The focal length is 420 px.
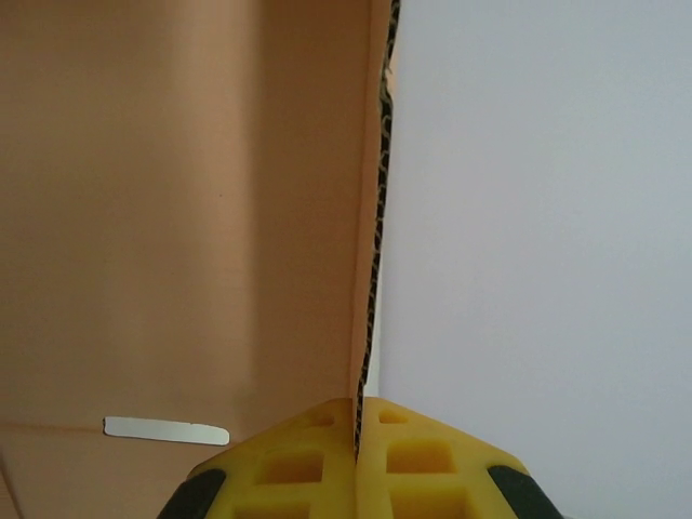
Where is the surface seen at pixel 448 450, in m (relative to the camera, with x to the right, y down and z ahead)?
(0.016, 0.031, 0.069)

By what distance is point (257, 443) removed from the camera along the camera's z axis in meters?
0.071

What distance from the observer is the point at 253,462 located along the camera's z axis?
6.6 cm

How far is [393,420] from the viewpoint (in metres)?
0.080

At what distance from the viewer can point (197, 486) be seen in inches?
2.34

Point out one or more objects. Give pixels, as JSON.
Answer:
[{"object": "paper box", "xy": [184, 216]}]

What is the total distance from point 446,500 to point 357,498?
13mm

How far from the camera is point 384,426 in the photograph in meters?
0.075

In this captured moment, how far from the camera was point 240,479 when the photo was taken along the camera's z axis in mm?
61

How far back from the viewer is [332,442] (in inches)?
2.79

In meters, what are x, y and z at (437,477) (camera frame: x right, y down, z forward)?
(0.013, 0.031, 0.060)

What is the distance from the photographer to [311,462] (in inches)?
2.72
